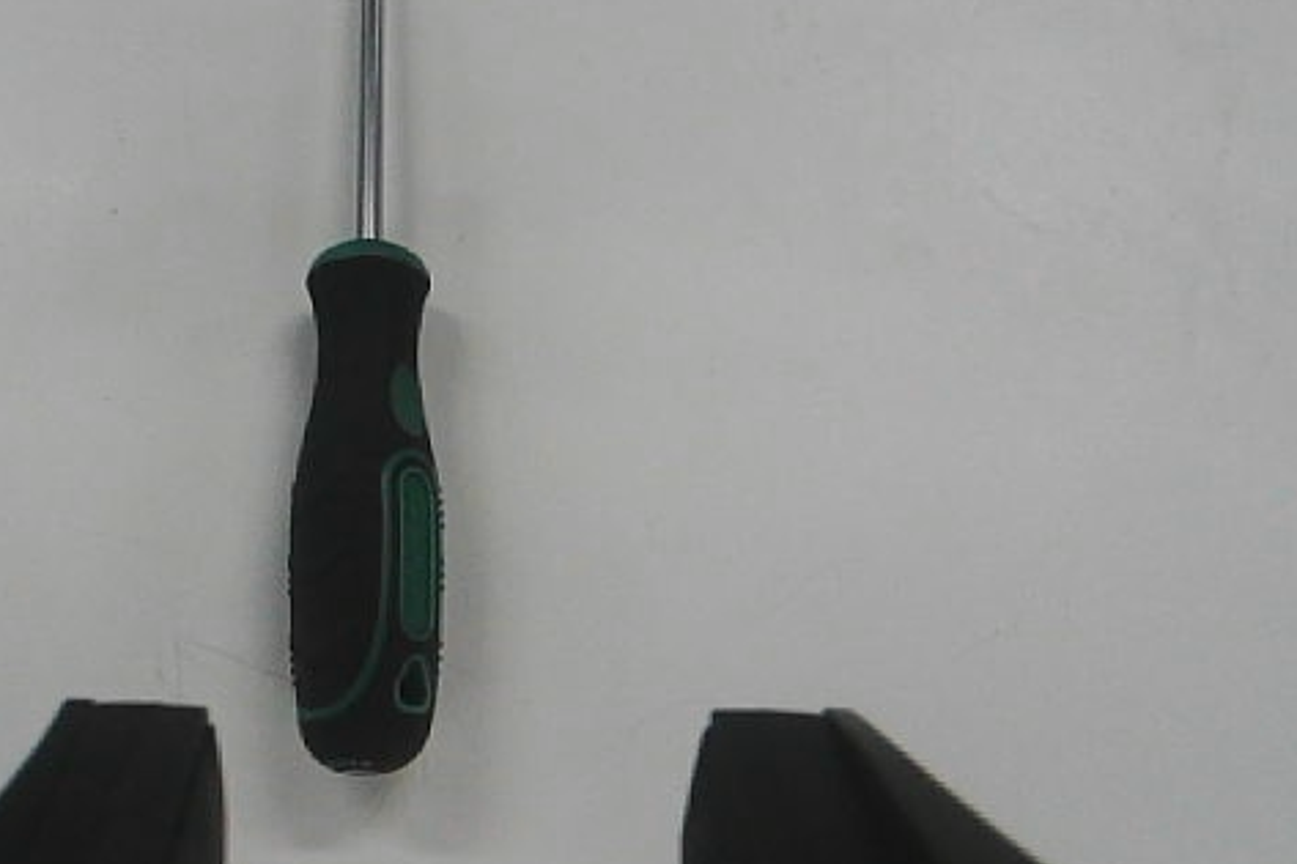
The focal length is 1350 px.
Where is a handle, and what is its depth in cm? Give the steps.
Pixel: (368, 558)
Edges: (366, 240), (366, 772)
Apparent size = 772 - 240 = 532 px
Actual size ~ 10.9 cm
Distance = focal length * actual size / apparent size = 1350 * 10.9 / 532 = 27.7 cm
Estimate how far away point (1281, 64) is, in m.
0.32
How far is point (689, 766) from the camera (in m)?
0.27
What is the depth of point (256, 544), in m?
0.29
